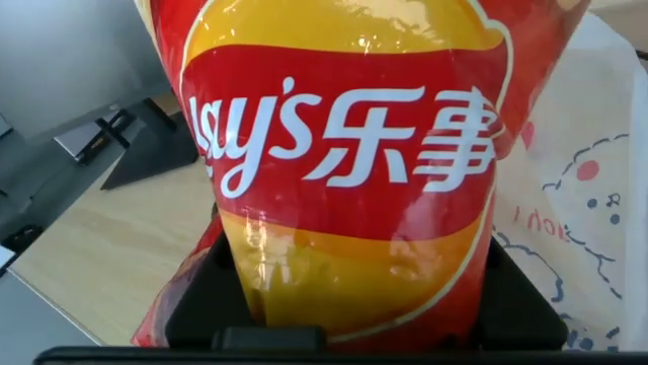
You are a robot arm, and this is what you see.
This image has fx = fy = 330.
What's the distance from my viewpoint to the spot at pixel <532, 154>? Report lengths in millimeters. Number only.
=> 167
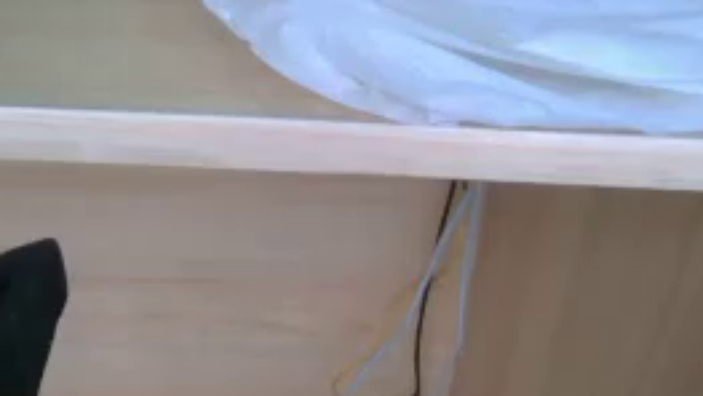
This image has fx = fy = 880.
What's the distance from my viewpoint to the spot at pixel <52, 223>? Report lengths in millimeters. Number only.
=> 779
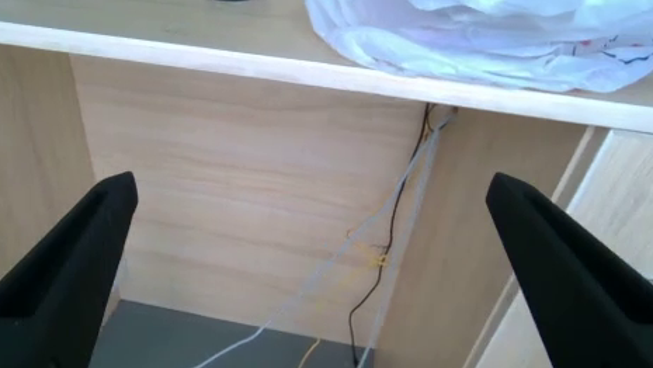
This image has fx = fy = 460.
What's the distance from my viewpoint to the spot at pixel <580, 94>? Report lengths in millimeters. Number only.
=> 329
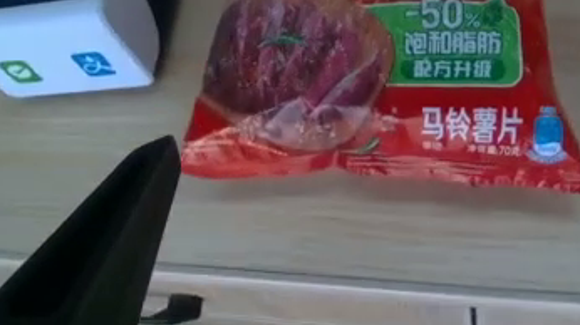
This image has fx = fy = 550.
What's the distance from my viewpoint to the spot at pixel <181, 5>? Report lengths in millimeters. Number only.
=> 292
